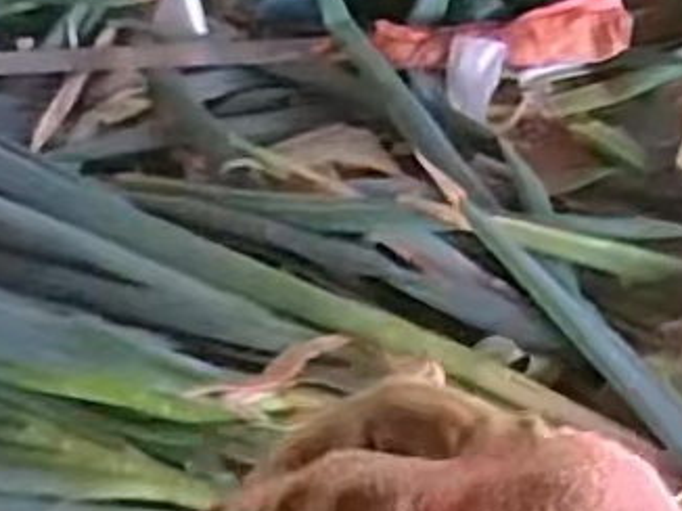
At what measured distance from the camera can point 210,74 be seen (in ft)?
3.08

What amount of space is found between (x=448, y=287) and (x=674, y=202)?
181mm

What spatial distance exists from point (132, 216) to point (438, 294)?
0.707 ft

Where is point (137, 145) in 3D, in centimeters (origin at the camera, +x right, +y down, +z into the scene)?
(-15.7, -8.5, 93.9)

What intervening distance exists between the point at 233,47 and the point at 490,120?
24.3 cm

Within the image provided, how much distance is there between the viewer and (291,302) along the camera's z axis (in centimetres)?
76.2

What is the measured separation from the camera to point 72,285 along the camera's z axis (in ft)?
2.65

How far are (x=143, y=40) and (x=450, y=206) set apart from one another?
394 millimetres

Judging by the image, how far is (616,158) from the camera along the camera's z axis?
2.791ft

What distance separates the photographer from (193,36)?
98.0 centimetres

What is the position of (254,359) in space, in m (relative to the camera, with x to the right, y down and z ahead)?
(-0.053, 0.065, 0.742)

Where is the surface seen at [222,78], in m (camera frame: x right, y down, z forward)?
(-0.092, -0.139, 0.943)

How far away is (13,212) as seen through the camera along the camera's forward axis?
2.773 feet

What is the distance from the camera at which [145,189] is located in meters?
0.89

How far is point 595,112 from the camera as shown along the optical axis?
0.91 m

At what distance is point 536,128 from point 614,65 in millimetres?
84

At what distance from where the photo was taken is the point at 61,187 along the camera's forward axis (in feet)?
2.79

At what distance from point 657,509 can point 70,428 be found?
2.024 ft

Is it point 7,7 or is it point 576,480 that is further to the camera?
point 7,7
